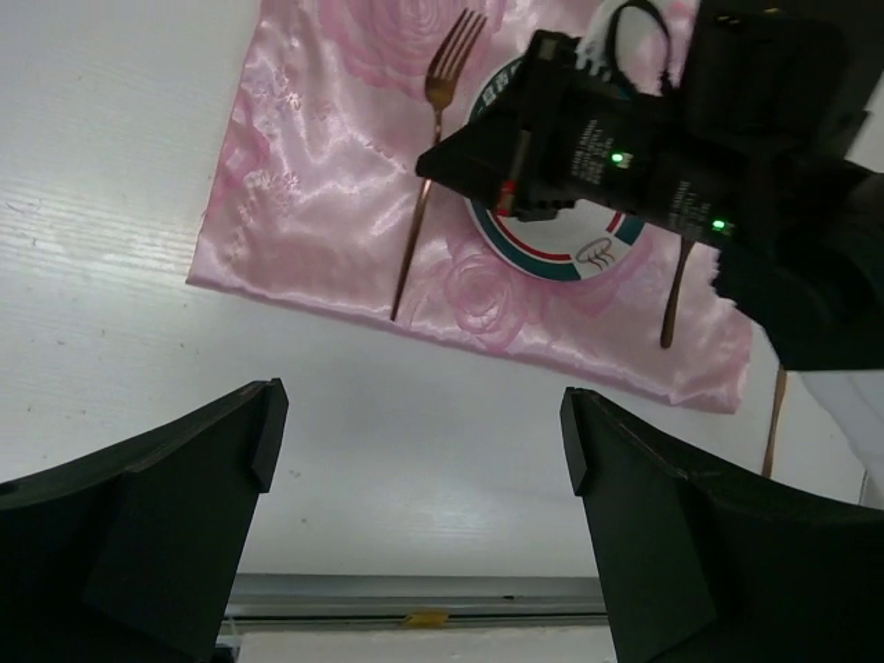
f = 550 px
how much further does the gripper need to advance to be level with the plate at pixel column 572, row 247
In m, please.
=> 0.297 metres
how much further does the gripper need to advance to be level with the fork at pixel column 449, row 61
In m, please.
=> 0.363 metres
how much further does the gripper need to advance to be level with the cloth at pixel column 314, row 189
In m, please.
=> 0.269 metres
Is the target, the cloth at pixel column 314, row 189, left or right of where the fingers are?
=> left
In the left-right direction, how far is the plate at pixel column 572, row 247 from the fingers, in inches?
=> right: 4.8 inches
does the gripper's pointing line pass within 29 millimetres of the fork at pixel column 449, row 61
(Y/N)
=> N
